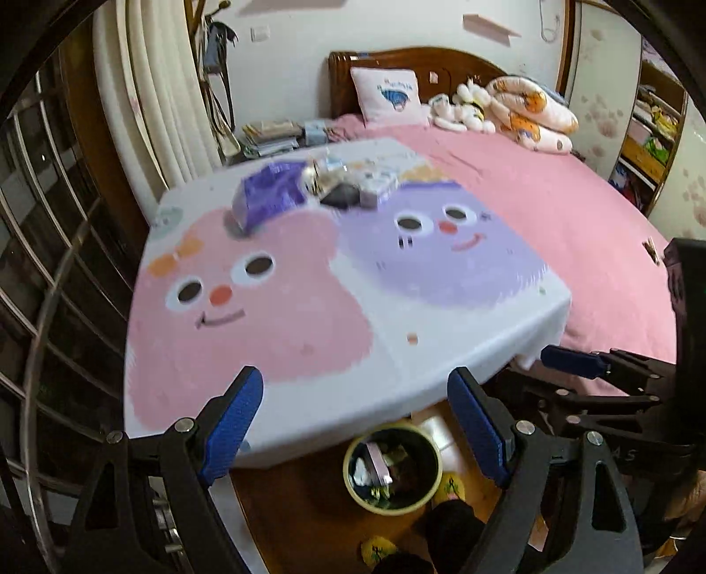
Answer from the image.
Looking at the bin at 393,468 and the dark scrap at 342,197, the one further back is the bin.
The distance between the lens and the purple packet at 269,194 is 15.5 inches.
Along the camera's viewing axis, the desk at 441,353 is 11.2 inches out.
From the look of it, pixel 396,373 is 10.7 inches from the camera.
For pixel 377,96 versus pixel 368,183, the deeper object is pixel 377,96.
Measured from the camera, pixel 227,345 is 11.5 inches away.
Of pixel 521,144 and pixel 254,208, the one farther from the camera is pixel 521,144.
